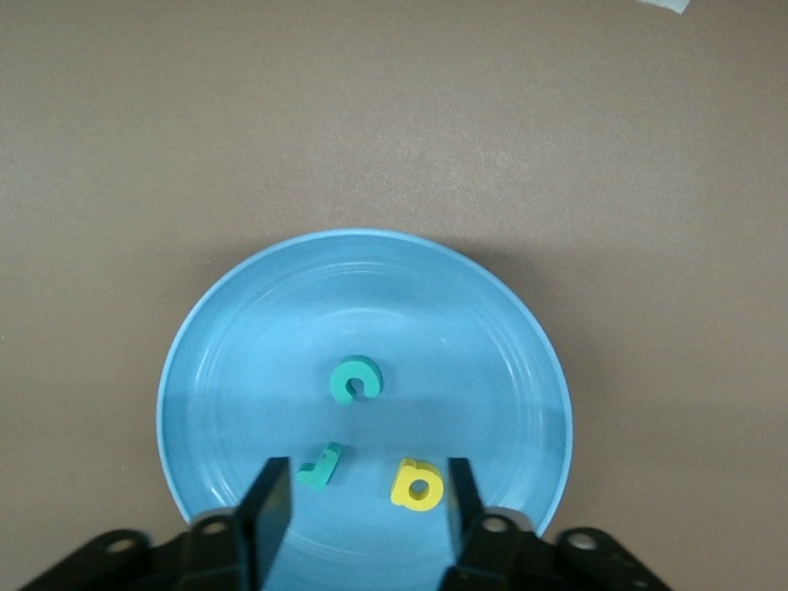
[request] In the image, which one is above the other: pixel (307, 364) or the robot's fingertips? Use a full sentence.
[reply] In the image, pixel (307, 364) is above the robot's fingertips.
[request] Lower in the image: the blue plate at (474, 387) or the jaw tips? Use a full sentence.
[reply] In the image, the jaw tips appear lower than the blue plate at (474, 387).
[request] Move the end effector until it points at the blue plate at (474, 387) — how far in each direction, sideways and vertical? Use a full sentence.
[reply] Aiming the tool tip at the blue plate at (474, 387) without moving forward requires 4.9 cm right and 1.2 cm up.
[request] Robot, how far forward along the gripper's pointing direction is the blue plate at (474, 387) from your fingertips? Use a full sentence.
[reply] The fingertips would come level with the blue plate at (474, 387) after a forward move of 7.7 cm.
